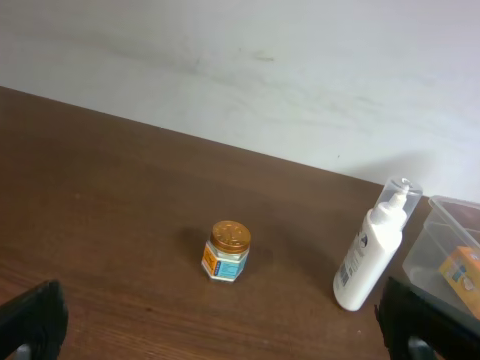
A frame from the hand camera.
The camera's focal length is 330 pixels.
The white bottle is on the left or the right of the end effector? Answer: right
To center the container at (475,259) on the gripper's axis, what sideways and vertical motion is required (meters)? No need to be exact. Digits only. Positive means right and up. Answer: (0.24, -0.13)
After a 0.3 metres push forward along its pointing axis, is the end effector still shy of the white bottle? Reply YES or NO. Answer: NO
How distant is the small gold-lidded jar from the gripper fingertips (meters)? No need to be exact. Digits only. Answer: 0.21
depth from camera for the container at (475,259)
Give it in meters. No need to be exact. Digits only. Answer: 0.31
